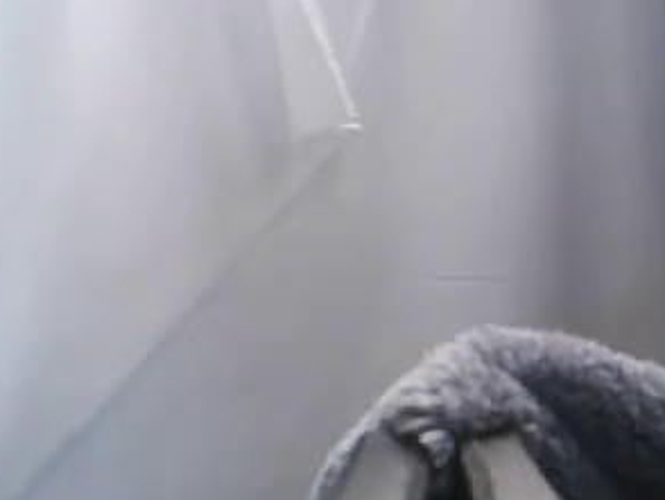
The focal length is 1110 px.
**The white curtain seen at (53, 216) — depth?**
approximately 105.3 cm

**Straight-line distance, the spot at (154, 191) to the white curtain seen at (53, 216)?**
approximately 9.9 cm

**Need depth of the spot at (627, 286) from the camera.**
approximately 141.9 cm

**If you stretched a string from the spot at (71, 351) straight to the spot at (627, 286), how long would it be?**
approximately 71.4 cm

**What's the z-distance of the spot at (71, 351) from the camera?**
approximately 108.5 cm

